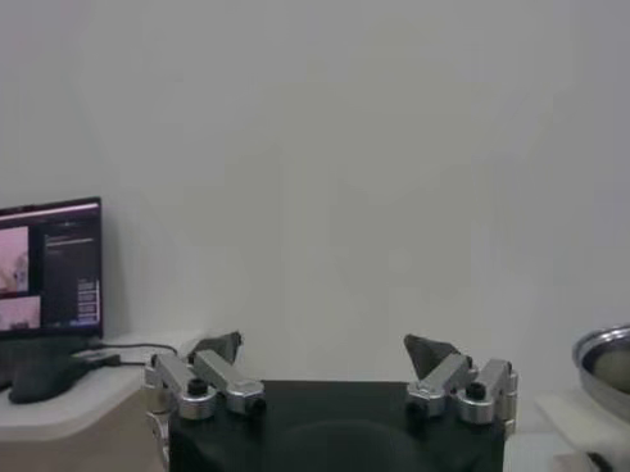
How much further from the lens than the point at x=76, y=370 is the point at x=220, y=45?
Answer:
20.9 cm
Where along the depth axis is the point at x=420, y=76, counting from the camera?
Answer:
68.8 cm
Which is farther out, the point at x=64, y=160 or the point at x=447, y=31?
Answer:
the point at x=64, y=160
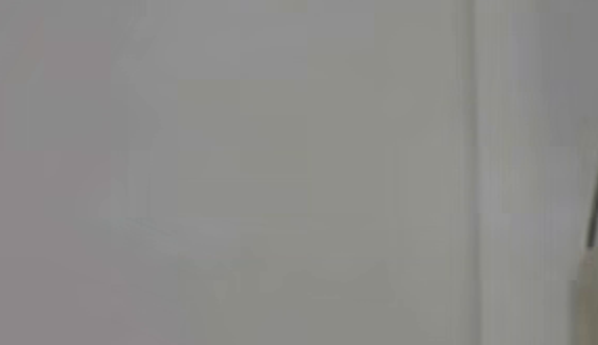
How much further from the lens than the point at x=502, y=76 is the point at x=28, y=185?
Answer:
10.1 cm
Where along the depth axis is the point at x=136, y=208, counting from the camera?
Answer:
57.9 cm
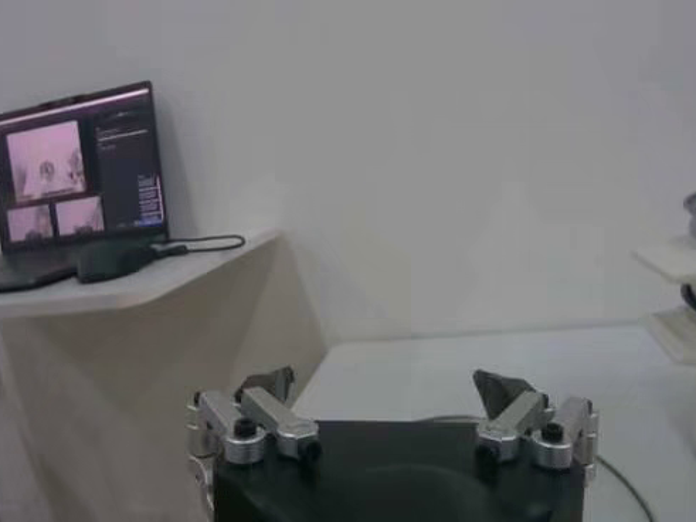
How much further from the lens than the point at x=459, y=420 is the point at x=400, y=341?
Answer:
22.8 cm
Where along the depth axis is the point at x=674, y=413, counting from the camera?
Answer:
44.8 cm
